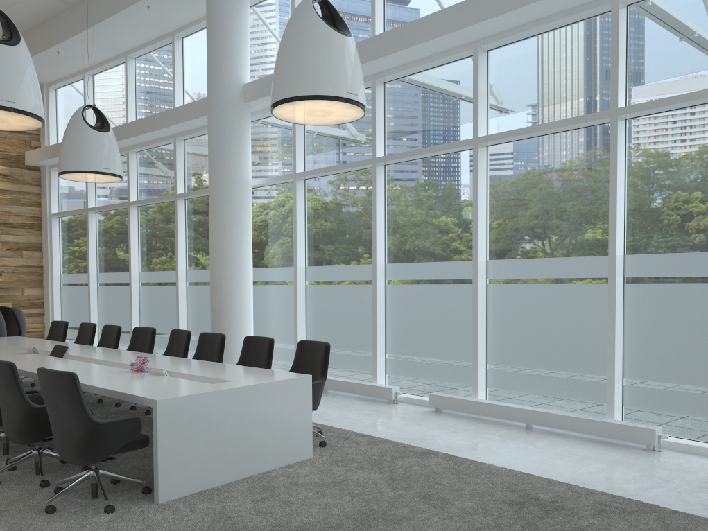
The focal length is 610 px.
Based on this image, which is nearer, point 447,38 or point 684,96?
point 684,96

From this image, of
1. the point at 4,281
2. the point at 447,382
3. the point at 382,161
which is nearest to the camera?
the point at 447,382

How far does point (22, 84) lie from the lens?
18.8 feet

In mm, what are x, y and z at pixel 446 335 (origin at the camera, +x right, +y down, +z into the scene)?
(1152, 873, 7578)

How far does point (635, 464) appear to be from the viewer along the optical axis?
5.06 m

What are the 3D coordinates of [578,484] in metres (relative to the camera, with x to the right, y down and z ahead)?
(1.70, 1.66, 4.55)

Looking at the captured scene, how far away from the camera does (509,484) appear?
4535 millimetres

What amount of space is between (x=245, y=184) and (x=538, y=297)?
4897 millimetres

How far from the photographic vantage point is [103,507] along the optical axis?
410cm

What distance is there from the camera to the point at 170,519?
3.88m

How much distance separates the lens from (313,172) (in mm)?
9069

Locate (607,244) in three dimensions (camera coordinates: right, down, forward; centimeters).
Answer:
(254, -21, 620)

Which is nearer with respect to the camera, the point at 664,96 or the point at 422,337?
the point at 664,96

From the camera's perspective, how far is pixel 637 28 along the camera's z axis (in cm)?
606

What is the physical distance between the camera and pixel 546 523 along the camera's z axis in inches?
149

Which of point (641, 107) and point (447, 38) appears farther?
point (447, 38)

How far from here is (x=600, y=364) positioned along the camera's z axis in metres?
6.19

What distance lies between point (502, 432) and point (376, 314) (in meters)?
2.57

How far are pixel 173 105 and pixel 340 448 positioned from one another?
815 centimetres

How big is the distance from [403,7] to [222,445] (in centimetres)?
613

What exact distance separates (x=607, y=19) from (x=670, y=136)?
1401 millimetres

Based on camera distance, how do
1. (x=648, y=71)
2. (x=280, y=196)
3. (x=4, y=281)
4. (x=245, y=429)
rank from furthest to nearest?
1. (x=4, y=281)
2. (x=280, y=196)
3. (x=648, y=71)
4. (x=245, y=429)

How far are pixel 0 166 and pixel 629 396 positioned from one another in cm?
1363
